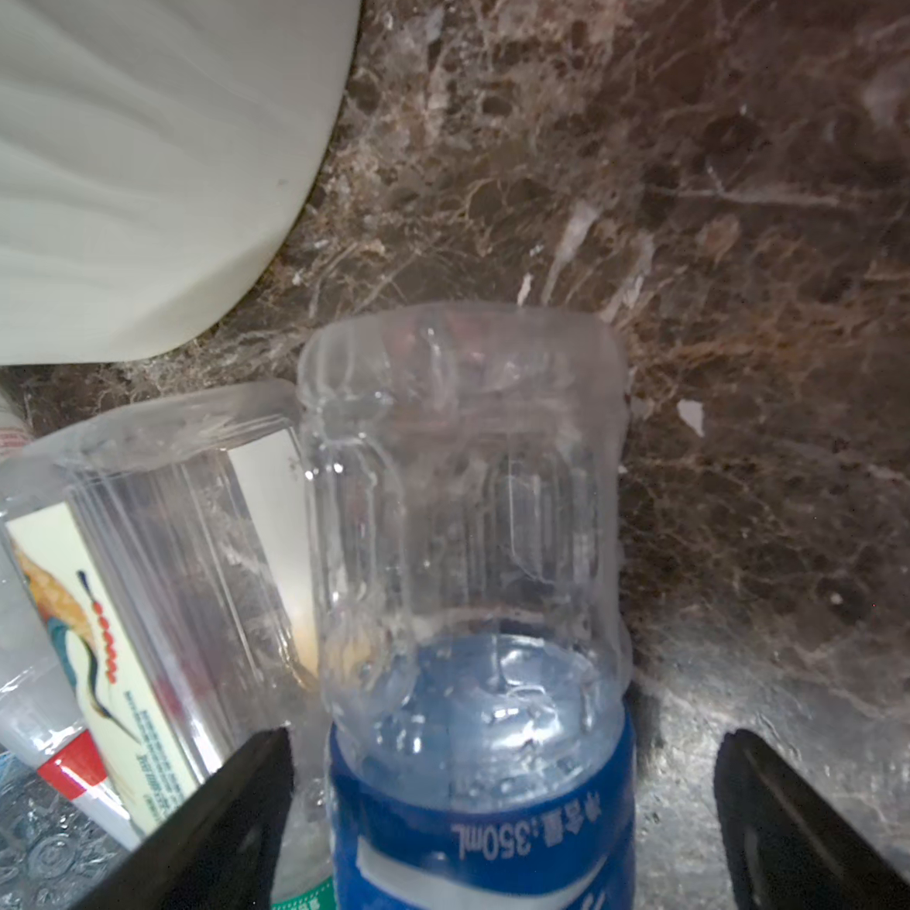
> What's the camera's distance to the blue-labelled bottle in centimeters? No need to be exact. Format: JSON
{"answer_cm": 8}
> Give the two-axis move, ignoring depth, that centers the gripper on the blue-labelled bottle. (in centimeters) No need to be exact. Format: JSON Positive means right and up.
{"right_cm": 1, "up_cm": 1}
